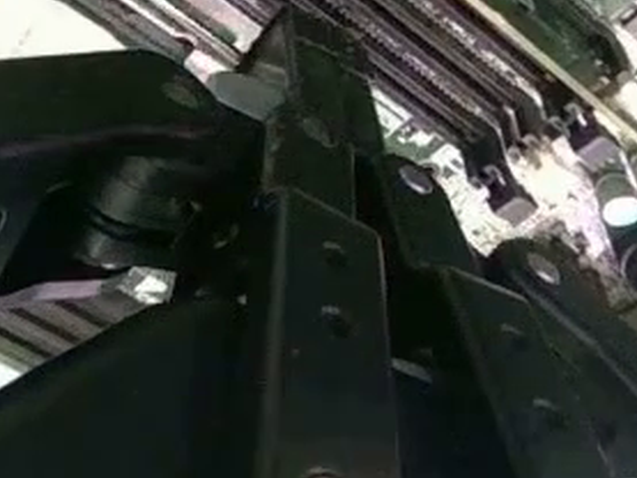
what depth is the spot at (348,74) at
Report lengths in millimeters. 146
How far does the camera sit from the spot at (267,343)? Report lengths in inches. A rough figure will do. 3
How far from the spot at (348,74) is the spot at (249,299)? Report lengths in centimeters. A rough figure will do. 7
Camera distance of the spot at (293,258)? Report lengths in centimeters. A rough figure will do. 9
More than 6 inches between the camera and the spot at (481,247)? Yes
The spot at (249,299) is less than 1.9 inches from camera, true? No
